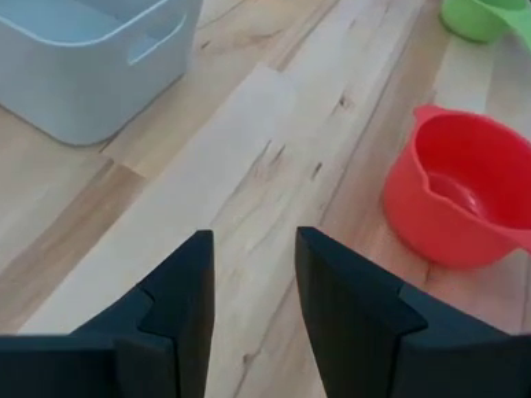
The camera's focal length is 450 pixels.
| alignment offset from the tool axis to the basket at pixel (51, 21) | Left by 13.8cm, up by 4.7cm |
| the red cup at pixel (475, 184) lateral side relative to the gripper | Right |
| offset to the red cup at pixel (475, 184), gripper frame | Right by 15.9cm, down by 5.0cm, forward by 16.9cm |
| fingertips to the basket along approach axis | 27.0cm |
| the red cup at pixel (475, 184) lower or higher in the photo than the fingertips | Higher |
